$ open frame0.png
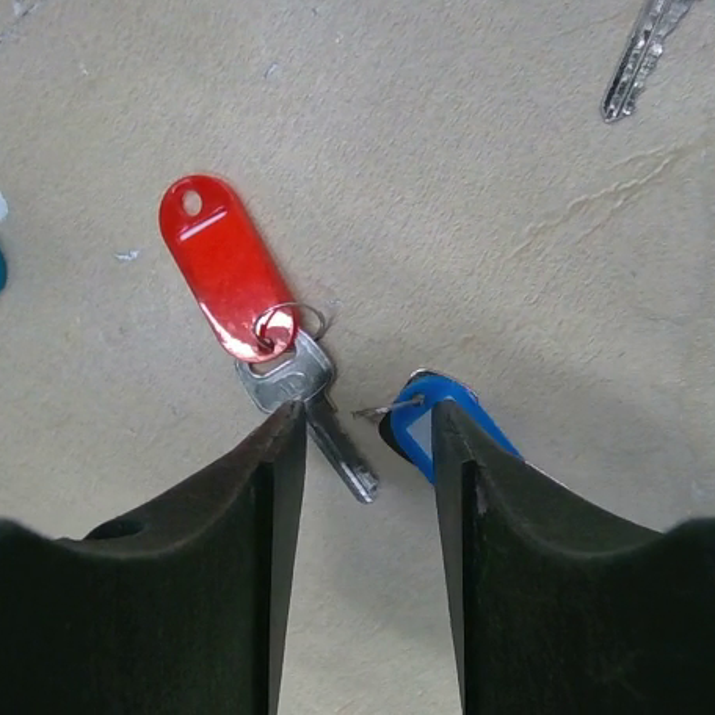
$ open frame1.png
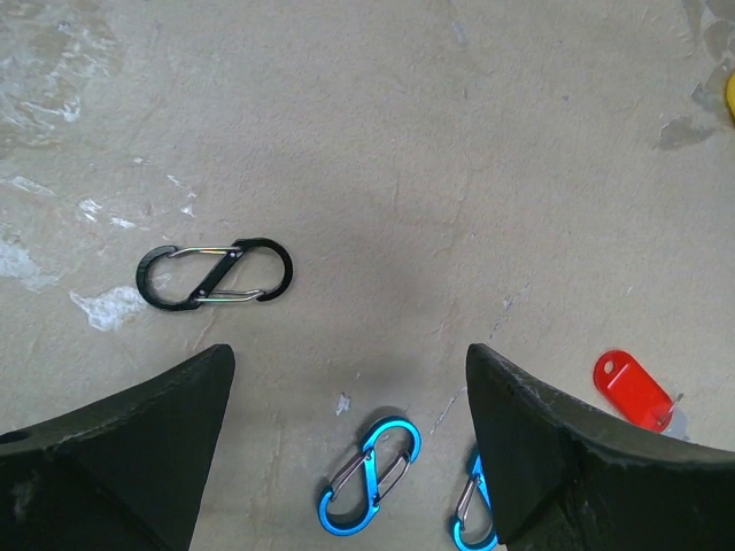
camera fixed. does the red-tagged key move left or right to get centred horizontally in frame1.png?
left
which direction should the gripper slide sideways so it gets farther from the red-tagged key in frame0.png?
right
